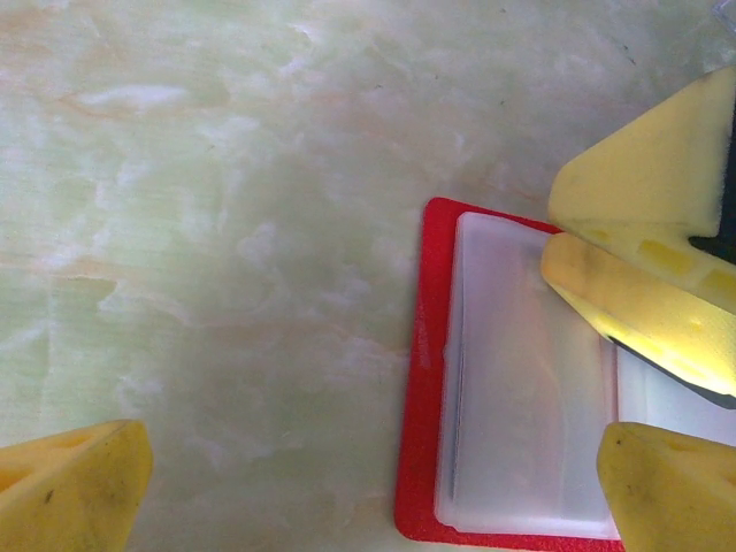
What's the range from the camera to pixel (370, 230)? 15.1 cm.
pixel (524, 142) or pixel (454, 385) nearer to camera Pixel (454, 385).
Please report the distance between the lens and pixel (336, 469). 12.9 cm.
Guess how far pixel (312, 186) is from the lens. 14.9 cm.
